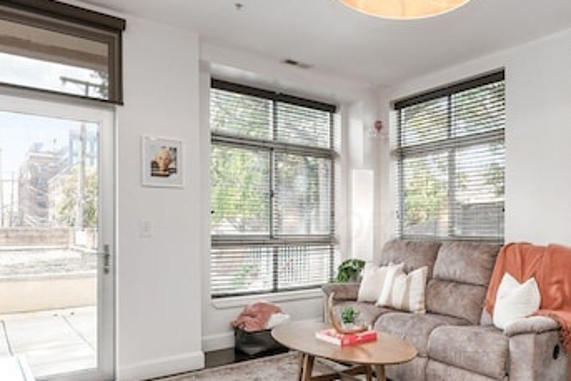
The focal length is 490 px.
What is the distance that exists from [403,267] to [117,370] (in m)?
2.41

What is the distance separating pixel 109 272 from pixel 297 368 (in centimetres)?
161

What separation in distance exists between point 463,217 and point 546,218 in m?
1.01

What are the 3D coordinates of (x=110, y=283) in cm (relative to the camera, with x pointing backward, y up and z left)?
(-401, -72, 128)

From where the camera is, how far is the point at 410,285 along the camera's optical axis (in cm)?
403

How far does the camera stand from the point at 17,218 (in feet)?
12.6

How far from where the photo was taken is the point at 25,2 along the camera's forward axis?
12.3 feet

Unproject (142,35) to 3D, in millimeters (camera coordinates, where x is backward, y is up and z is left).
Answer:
(-4152, 1170, 1047)

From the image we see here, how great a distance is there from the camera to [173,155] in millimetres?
4233

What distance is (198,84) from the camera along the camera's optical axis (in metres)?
4.54

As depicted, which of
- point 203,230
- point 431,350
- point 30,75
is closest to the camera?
point 431,350

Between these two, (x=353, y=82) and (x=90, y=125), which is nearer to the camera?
(x=90, y=125)

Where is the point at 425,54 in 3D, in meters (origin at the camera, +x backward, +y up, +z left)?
(-4.48, 1.26, -1.30)

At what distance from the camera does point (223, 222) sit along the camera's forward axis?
497 centimetres

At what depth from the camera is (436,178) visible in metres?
4.92

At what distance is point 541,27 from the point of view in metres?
3.64

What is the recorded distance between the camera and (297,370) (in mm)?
3867

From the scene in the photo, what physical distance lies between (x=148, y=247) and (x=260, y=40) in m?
1.96

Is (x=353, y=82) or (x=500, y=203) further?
(x=353, y=82)

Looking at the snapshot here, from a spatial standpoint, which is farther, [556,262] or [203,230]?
[203,230]

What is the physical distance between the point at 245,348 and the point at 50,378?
1496mm

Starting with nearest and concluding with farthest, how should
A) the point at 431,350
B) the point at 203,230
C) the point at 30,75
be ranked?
1. the point at 431,350
2. the point at 30,75
3. the point at 203,230

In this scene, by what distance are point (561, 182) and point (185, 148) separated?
3.05 metres
